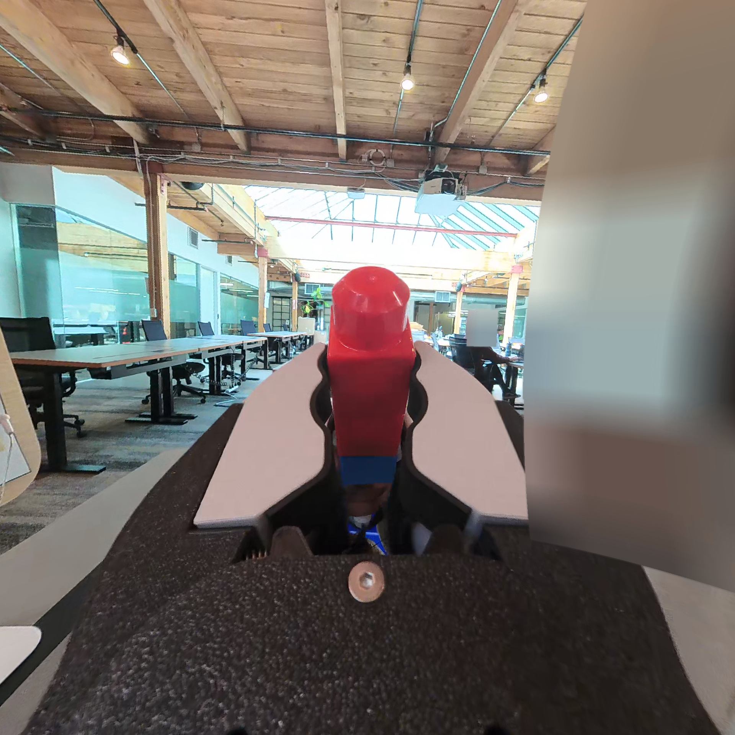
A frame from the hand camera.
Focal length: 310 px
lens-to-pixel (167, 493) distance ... 0.07 meters
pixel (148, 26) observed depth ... 2.59 meters
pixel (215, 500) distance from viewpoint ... 0.07 meters
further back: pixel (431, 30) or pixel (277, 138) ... pixel (277, 138)
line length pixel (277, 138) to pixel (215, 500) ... 5.01 meters
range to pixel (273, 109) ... 3.49 meters
